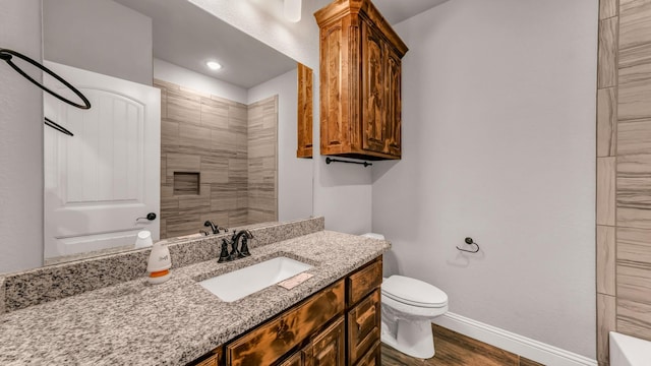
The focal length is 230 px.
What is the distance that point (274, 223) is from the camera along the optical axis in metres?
1.41

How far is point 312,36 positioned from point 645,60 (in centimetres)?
193

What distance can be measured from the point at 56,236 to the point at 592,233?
2.63 m

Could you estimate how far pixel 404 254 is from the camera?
7.13ft

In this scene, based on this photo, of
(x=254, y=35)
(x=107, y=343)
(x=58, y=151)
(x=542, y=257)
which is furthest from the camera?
(x=542, y=257)

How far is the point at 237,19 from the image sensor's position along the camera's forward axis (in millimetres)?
1225

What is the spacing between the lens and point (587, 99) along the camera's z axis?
141 centimetres

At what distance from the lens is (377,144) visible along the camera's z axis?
176 centimetres

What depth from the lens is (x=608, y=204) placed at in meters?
1.35

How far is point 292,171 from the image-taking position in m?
1.54

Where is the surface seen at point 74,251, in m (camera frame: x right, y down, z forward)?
(-0.88, 0.24, 0.80)

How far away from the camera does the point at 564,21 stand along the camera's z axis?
4.83 ft

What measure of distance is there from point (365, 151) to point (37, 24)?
5.05ft

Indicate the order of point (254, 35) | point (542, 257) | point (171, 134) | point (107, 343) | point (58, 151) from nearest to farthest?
point (107, 343), point (58, 151), point (171, 134), point (254, 35), point (542, 257)

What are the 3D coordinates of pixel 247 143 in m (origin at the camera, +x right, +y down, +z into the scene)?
(-0.43, -0.22, 1.28)

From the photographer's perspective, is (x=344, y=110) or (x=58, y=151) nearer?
(x=58, y=151)

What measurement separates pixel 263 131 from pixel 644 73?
2.13m

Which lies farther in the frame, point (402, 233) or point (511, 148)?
point (402, 233)

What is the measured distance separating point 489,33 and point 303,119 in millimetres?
1563

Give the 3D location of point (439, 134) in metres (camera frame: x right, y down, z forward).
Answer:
(0.98, -0.42, 1.96)

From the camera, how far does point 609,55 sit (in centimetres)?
134

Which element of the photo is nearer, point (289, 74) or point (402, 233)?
point (289, 74)

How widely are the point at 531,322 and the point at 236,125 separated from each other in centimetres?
233
